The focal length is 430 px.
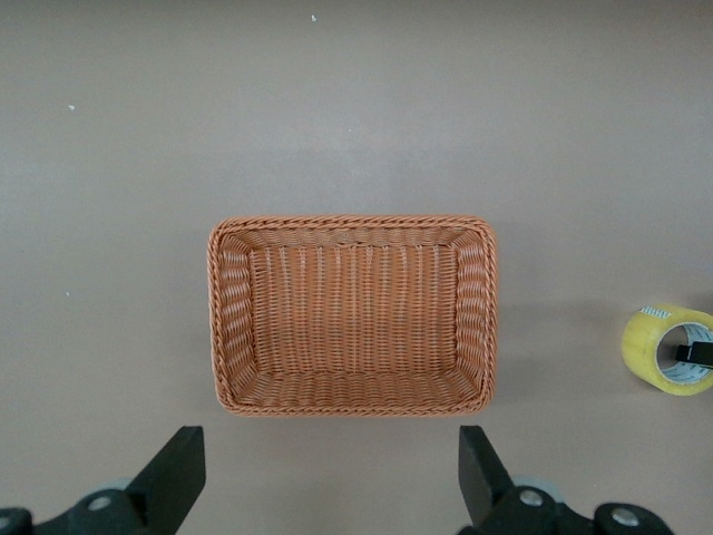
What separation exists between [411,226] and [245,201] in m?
0.222

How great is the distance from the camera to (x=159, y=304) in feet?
1.906

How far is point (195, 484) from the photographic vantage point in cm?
14.3

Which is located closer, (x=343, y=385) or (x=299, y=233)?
(x=299, y=233)

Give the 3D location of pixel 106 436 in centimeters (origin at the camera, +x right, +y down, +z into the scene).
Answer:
(-35.6, 23.0, 60.0)

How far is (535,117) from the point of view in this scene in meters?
0.554

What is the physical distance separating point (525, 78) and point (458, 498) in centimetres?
57.6

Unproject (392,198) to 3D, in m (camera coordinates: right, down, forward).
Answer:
(0.043, -0.096, 0.566)

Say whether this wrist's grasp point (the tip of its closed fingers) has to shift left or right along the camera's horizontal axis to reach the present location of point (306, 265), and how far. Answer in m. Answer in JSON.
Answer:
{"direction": "left", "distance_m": 0.059}

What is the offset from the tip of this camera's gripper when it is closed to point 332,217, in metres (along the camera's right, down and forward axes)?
(-0.022, -0.126, 0.342)

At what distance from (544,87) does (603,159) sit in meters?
0.122

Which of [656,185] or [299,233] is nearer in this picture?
[299,233]

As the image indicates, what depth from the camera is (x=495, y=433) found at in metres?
0.598

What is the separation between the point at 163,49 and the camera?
0.547 m

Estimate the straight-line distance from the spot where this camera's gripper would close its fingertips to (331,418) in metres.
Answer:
0.454

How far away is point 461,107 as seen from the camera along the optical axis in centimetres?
55.3

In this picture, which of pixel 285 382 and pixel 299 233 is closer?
pixel 299 233

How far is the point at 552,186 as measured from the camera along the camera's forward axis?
56.4 centimetres

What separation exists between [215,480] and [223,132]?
48.0cm

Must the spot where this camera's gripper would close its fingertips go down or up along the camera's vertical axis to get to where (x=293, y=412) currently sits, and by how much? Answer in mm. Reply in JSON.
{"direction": "down", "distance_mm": 111}

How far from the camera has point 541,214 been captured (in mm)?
568

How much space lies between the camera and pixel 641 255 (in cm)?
57.4

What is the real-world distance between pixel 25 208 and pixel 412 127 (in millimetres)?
523

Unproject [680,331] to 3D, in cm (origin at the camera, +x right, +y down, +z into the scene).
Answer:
(43.8, 8.1, 58.5)

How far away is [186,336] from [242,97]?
32.4cm
